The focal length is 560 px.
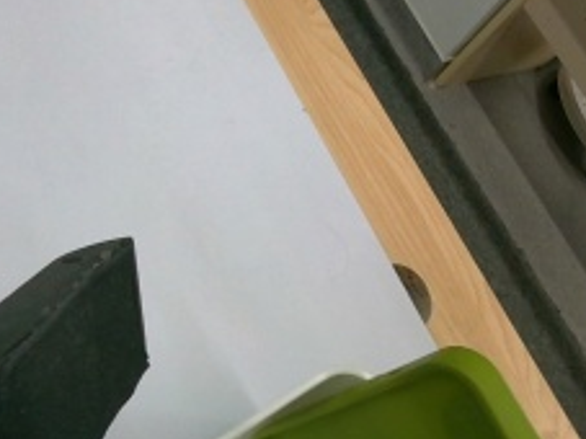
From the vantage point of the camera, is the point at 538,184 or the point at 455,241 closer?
the point at 455,241

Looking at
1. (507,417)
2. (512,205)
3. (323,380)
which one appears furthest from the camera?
(512,205)

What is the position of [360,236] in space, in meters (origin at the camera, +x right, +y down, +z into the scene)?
(0.045, 0.011, 0.370)

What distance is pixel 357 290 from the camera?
0.35 meters

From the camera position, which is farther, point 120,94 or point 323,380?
point 120,94

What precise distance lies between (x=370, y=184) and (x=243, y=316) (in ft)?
0.54

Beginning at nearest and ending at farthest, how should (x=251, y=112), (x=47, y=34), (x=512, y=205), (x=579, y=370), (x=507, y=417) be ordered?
(x=507, y=417)
(x=47, y=34)
(x=251, y=112)
(x=579, y=370)
(x=512, y=205)

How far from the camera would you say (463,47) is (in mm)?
1452

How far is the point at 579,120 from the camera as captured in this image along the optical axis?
5.457 feet

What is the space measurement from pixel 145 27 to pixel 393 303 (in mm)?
240

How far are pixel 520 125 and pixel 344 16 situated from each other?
0.63 meters

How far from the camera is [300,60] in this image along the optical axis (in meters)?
0.45

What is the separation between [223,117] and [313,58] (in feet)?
0.43

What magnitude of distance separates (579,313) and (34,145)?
56.59 inches

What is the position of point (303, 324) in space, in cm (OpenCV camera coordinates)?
(0.7, 6.0, 32.2)

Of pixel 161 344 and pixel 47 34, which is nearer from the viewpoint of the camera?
pixel 161 344

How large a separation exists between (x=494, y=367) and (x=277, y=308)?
167 mm

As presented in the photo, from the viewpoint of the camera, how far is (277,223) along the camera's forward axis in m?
0.35

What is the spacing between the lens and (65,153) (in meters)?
0.31

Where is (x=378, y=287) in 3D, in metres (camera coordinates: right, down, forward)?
(0.055, 0.044, 0.356)

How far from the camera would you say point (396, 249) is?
15.99 inches

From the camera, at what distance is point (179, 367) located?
0.28 metres

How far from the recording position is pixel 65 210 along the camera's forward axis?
294 mm
